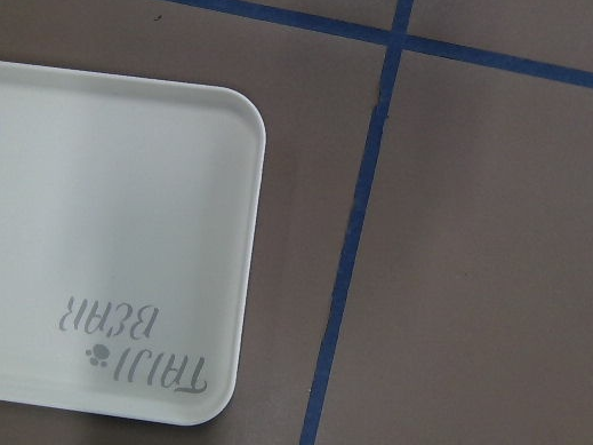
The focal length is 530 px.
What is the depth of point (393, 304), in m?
0.355
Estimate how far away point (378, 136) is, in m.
0.353
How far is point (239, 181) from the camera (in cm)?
35.5
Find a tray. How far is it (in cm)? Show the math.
Position in the image: (83, 203)
Edge pixels: (50, 405), (89, 72)
Size in pixels = sqrt((89 - 50)**2 + (405 - 72)**2) = 335 px
Actual size ~ 22.6 cm
Distance from the camera = focal length * actual size / size in pixels = 530 * 22.6 / 335 = 35.8 cm
